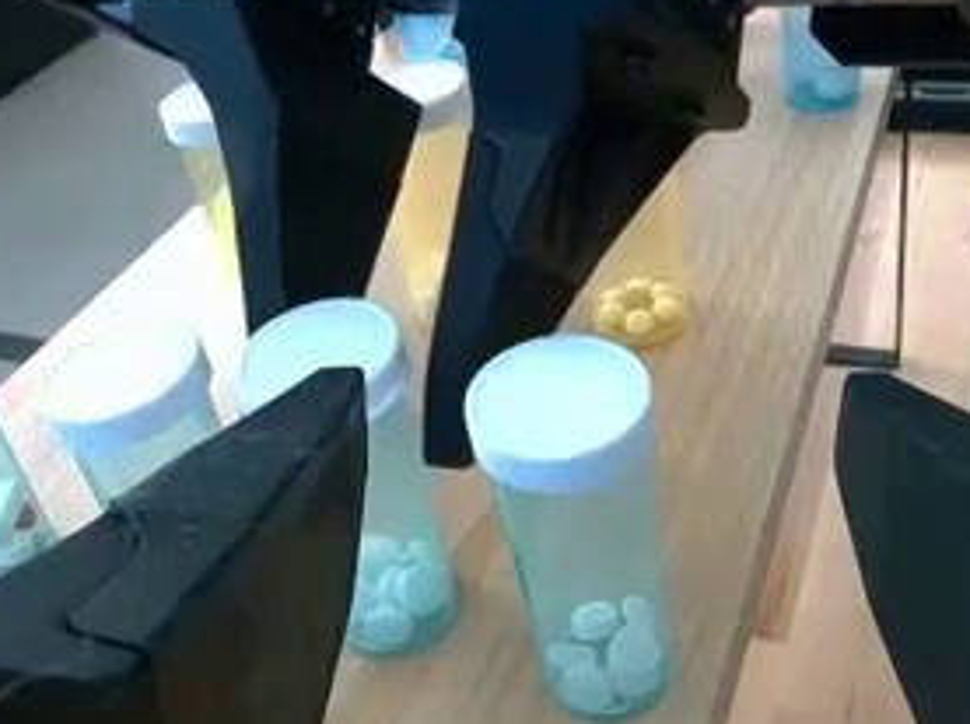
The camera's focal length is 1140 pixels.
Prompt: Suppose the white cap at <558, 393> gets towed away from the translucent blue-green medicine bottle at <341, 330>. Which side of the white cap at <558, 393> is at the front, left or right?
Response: right

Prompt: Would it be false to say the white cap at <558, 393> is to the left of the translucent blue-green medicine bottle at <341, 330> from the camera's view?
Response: yes

